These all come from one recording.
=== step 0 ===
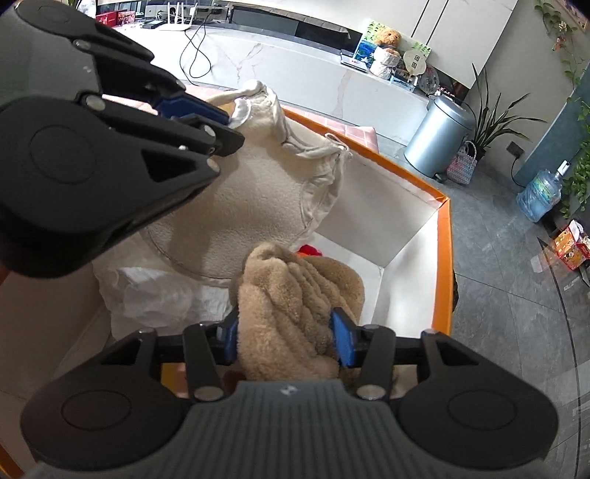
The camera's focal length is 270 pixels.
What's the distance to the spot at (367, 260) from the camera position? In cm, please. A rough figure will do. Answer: 28 cm
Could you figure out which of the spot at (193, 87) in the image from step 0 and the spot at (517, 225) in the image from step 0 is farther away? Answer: the spot at (517, 225) in the image from step 0
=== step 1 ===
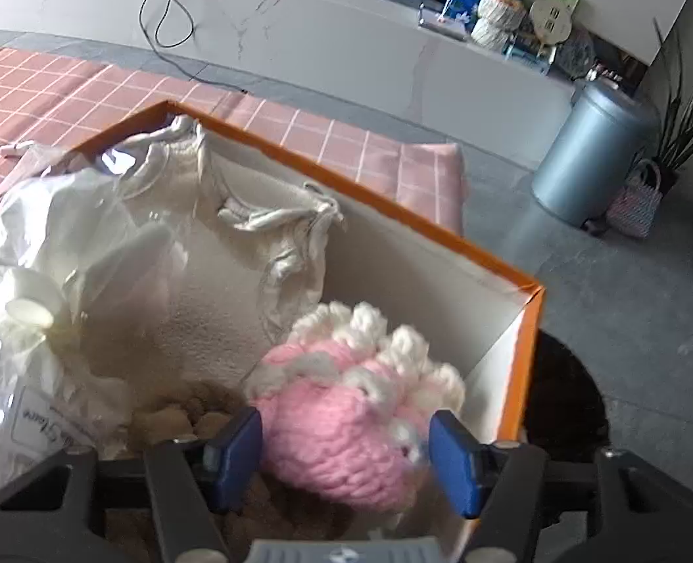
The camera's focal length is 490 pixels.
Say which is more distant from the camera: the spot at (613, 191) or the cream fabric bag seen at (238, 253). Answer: the spot at (613, 191)
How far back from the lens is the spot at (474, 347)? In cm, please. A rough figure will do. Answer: 24 cm
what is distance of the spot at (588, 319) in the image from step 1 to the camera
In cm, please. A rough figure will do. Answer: 107 cm
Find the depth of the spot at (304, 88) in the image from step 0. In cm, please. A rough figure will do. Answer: 125 cm
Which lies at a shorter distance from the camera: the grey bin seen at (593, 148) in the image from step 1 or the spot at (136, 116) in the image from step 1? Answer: the spot at (136, 116) in the image from step 1
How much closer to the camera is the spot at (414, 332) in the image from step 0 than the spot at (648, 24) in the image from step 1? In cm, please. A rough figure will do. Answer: 111 cm
